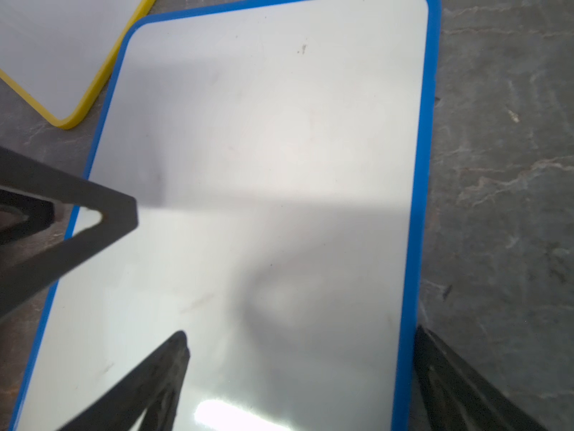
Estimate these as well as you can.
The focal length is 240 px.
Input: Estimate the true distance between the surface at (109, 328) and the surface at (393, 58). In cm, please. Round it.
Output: 21
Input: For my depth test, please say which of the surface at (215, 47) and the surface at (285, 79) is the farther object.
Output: surface at (215, 47)
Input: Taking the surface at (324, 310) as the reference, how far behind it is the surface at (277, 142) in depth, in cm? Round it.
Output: 2
